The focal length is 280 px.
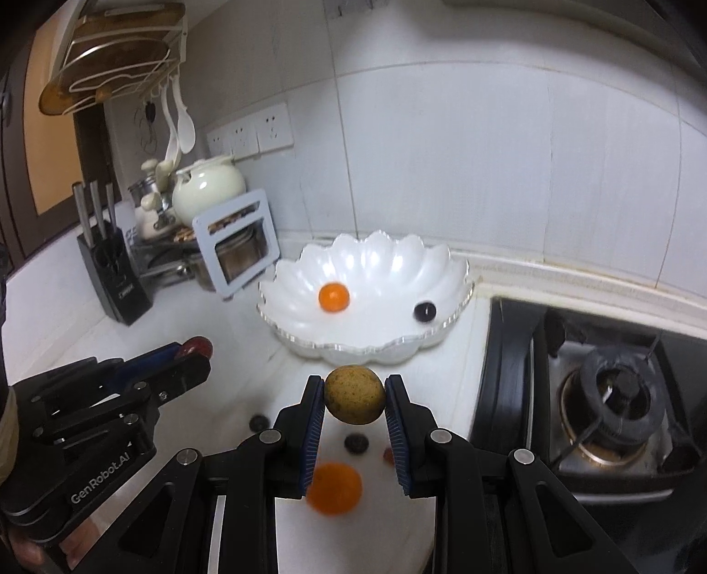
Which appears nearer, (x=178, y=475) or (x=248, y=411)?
(x=178, y=475)

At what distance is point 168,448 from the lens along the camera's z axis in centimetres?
22.9

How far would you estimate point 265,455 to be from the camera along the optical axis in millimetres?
67

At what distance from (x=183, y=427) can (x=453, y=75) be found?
1.931ft

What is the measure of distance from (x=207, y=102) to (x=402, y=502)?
31.34 inches

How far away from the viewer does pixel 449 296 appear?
37.3 centimetres

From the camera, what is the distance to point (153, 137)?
0.512 m

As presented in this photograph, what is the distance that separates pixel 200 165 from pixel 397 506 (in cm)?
57.7

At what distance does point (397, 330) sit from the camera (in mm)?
358

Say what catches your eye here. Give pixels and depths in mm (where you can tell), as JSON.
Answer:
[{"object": "white worktop", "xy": [205, 389]}, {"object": "black knife block", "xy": [115, 276], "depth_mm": 441}, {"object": "wall rack", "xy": [117, 66]}, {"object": "gas burner", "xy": [618, 400]}]

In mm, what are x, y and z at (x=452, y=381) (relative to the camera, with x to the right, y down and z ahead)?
(108, 102, 282)

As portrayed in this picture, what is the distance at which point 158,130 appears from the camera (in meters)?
0.497

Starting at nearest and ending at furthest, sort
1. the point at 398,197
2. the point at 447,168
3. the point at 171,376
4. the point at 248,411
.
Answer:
the point at 171,376 < the point at 248,411 < the point at 447,168 < the point at 398,197

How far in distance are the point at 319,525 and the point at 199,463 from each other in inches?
6.98

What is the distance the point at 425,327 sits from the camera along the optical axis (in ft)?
1.152

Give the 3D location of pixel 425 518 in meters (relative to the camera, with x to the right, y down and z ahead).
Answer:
(0.057, 0.181, 0.161)

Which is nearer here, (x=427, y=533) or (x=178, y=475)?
(x=178, y=475)

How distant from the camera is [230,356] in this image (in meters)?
0.362
